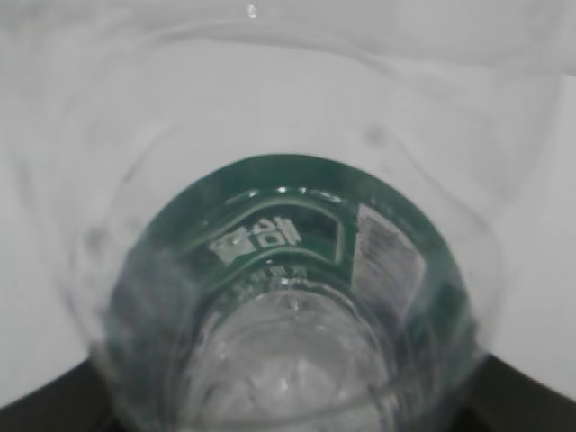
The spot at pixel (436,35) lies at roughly 14.1 inches from the camera.
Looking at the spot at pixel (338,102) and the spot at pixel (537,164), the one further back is the spot at pixel (338,102).
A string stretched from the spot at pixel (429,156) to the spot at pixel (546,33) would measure 7.3 inches.
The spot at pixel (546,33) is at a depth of 13.6 inches.
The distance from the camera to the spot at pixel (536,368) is 6.0 inches.
